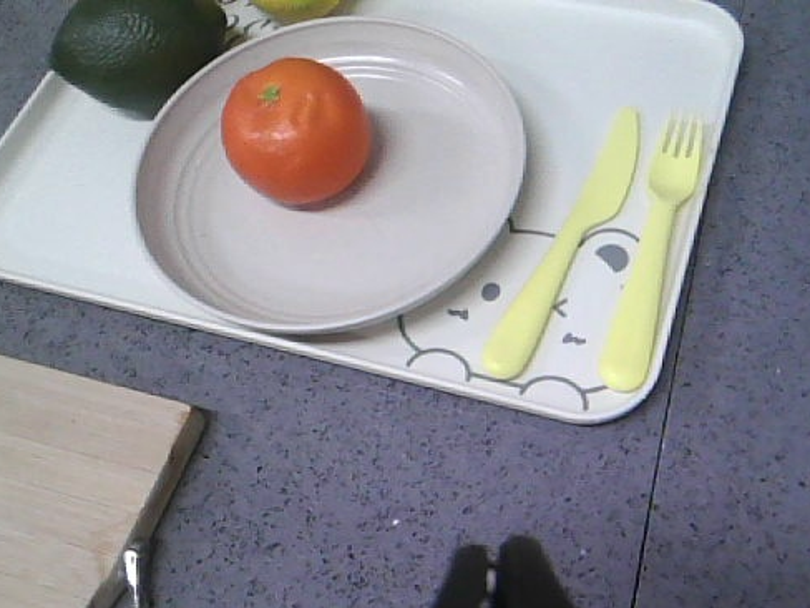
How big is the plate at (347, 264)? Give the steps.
Physical span ≈ 20.3 cm
Edges: (147, 247), (515, 103)
Span in pixels = √((515 − 147)² + (247 − 103)²) = 395 px
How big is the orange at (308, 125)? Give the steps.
Physical span ≈ 7.0 cm
Edges: (231, 165), (360, 100)
Span in pixels = √((360 − 231)² + (165 − 100)²) = 144 px
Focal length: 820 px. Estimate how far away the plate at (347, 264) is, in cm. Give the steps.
Depth = focal length × physical span / span in pixels = 820 × 20.3 / 395 = 42.1 cm
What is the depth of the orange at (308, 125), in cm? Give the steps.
Depth = focal length × physical span / span in pixels = 820 × 7.0 / 144 = 39.9 cm
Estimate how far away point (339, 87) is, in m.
0.395
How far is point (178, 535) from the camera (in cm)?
35.9
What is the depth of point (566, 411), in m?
0.359
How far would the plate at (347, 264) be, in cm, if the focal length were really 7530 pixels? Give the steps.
Depth = focal length × physical span / span in pixels = 7530 × 20.3 / 395 = 387.0 cm
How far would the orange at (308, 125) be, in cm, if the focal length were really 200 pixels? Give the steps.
Depth = focal length × physical span / span in pixels = 200 × 7.0 / 144 = 9.7 cm
